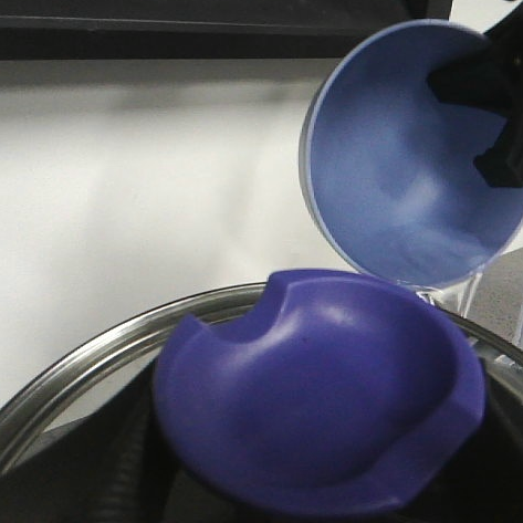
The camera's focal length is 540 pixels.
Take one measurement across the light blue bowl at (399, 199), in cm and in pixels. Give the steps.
True size ≈ 14.8 cm
Opposite edges: (367, 39), (454, 282)
Apparent size = √((454 − 367)² + (282 − 39)²) = 258 px
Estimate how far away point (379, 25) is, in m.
0.479
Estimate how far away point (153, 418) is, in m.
0.098
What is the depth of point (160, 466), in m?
0.096
